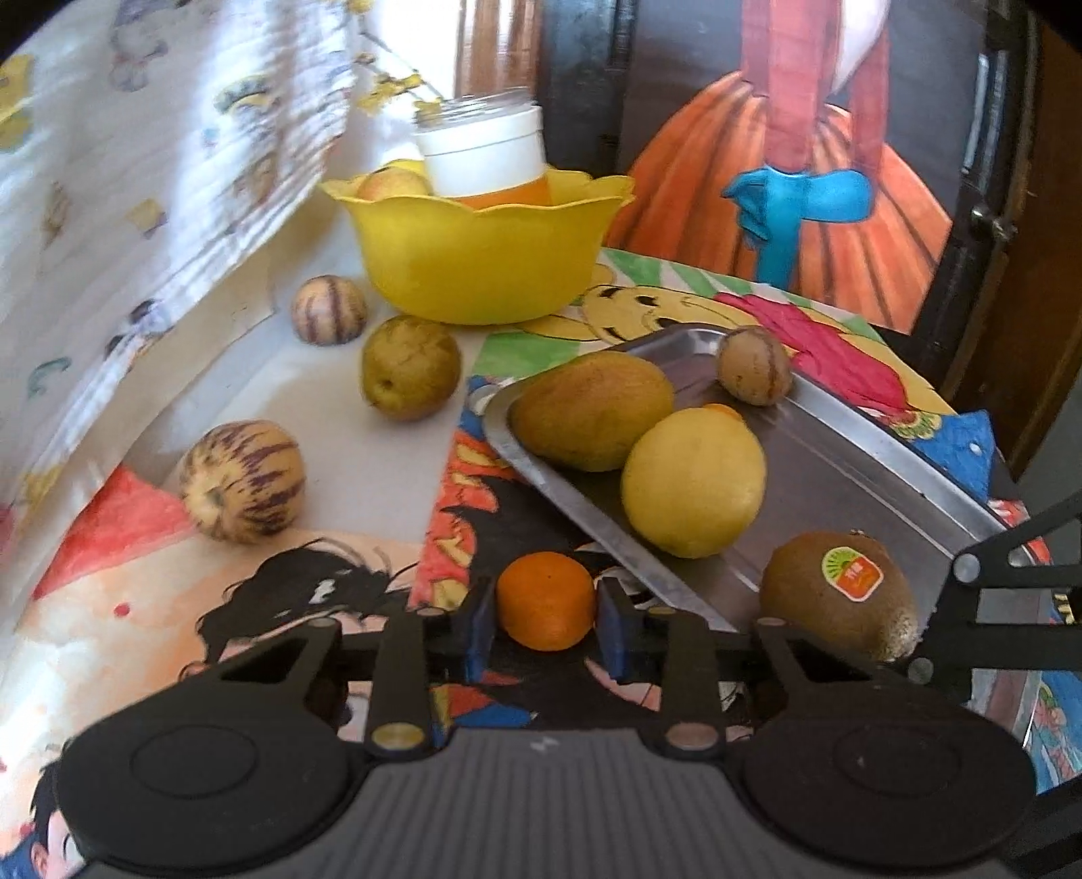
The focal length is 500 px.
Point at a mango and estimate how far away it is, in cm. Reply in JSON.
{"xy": [592, 409], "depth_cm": 20.2}
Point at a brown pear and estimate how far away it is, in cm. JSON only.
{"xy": [409, 368], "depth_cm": 22.2}
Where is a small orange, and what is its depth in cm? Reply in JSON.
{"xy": [546, 601], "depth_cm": 15.0}
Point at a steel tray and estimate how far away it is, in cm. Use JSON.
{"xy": [879, 460], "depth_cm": 25.5}
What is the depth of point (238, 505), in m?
0.156
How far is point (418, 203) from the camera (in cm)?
23.8
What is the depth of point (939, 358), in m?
0.748
